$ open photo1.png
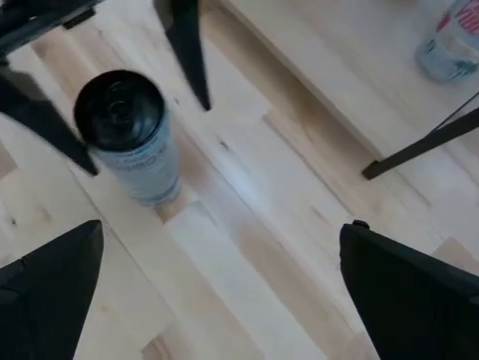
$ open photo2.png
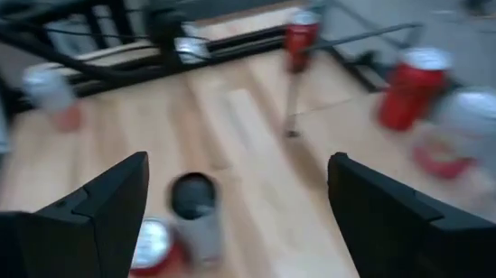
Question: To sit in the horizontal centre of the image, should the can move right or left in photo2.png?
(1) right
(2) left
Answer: 2

